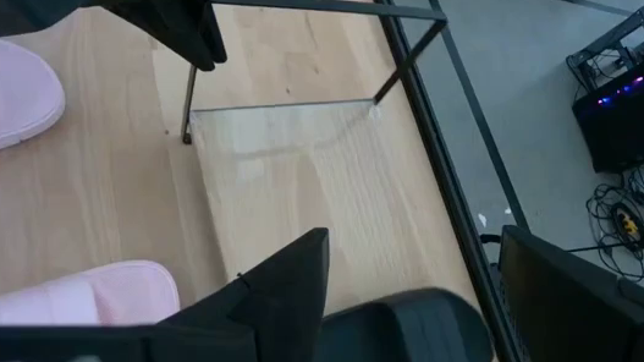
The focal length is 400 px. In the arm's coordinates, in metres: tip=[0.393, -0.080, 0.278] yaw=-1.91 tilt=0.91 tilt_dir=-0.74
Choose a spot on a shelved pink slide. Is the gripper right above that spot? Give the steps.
Shelved pink slide: at (23, 99)
Spot straight below the gripper: (237, 328)
Error right in the image ≈ -0.190 m
Error up in the image ≈ 0.156 m
Image right, in the arm's axes = (cos(yaw), sin(yaw)) = (cos(-1.91), sin(-1.91)) = (-0.333, -0.943)
Image up, in the arm's axes = (-sin(yaw), cos(yaw)) = (0.943, -0.333)
Move = error right · image right + error up · image up = -0.190 · (-0.333, -0.943) + 0.156 · (0.943, -0.333) = (0.210, 0.127) m
Goal = tip + move = (0.393, -0.080) + (0.210, 0.127) = (0.603, 0.047) m
Length of the move = √(0.210² + 0.127²) = 0.245 m
Lined up (within 0.02 m)? 0.245 ≥ 0.02, so no
